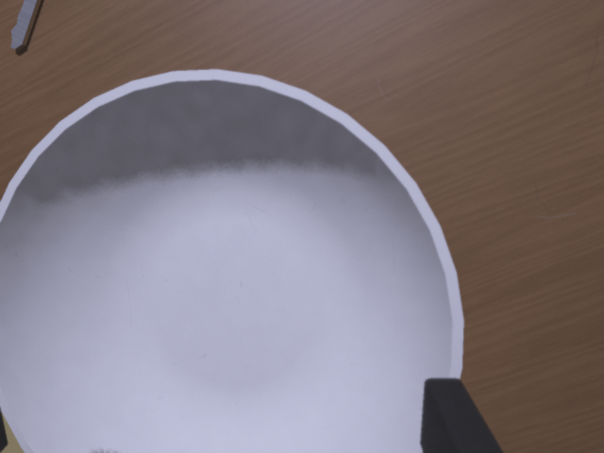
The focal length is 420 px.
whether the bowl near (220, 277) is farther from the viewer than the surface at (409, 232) Yep
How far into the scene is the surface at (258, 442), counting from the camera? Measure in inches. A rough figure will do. 6 in
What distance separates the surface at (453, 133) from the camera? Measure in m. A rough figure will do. 0.15 m
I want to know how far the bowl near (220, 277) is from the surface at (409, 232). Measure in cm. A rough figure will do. 7 cm
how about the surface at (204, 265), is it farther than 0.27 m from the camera Nope
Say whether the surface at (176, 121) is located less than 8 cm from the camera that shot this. Nope
